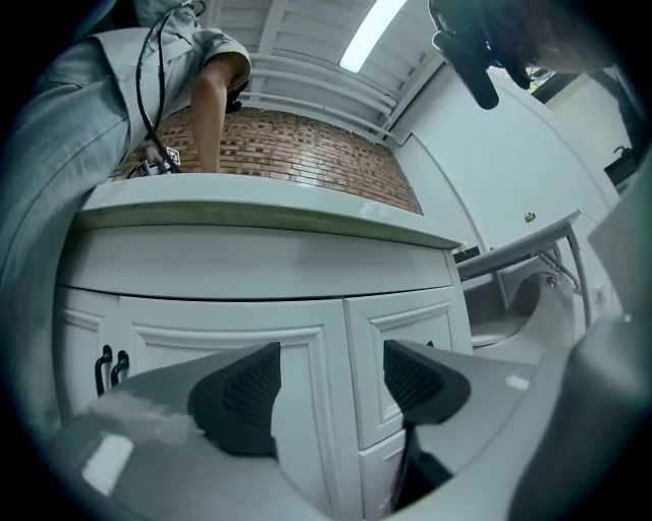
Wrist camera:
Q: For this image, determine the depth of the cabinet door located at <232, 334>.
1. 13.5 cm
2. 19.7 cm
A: 1
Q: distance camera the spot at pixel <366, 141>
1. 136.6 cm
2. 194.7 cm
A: 1
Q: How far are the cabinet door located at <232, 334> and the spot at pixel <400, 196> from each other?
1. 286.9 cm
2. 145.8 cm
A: 2
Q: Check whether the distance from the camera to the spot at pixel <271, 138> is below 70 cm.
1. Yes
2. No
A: 2
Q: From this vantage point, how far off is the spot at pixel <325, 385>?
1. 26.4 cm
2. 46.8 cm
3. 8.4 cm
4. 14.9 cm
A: 4
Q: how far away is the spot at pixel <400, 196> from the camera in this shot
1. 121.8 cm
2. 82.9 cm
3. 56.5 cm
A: 1
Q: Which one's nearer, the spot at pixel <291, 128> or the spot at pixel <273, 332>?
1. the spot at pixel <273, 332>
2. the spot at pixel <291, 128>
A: 1
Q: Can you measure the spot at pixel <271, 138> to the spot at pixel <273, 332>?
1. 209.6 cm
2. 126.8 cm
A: 2
